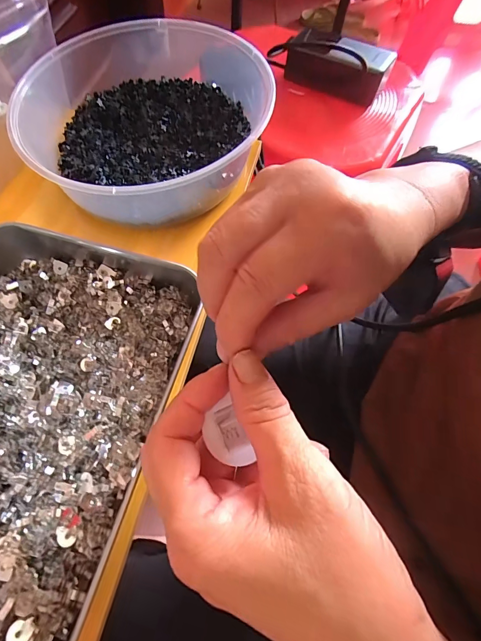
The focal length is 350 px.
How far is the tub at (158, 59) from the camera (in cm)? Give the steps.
Opposite edges: (7, 115), (272, 115)
Physical size ≈ 26.9 cm
Apparent size = 272 - 7 = 265 px
Distance = focal length × physical size / apparent size = 350 × 26.9 / 265 = 35.5 cm
